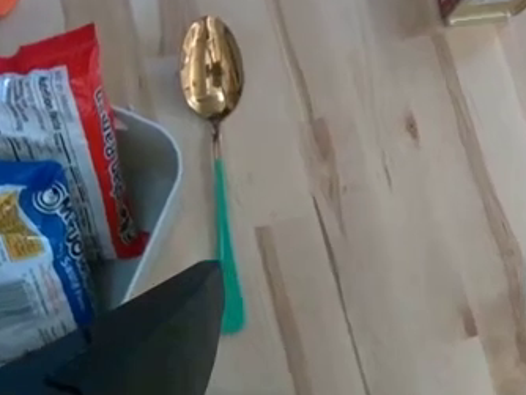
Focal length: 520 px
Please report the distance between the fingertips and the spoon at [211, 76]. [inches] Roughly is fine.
The gap is 10 in.
